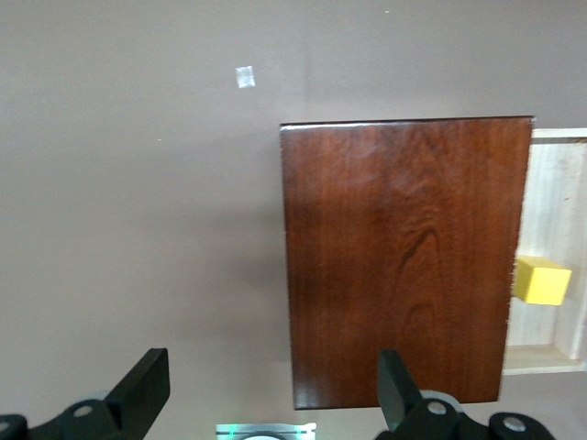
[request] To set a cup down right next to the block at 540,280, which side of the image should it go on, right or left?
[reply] Right
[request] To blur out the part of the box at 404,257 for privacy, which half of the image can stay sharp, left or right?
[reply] Left
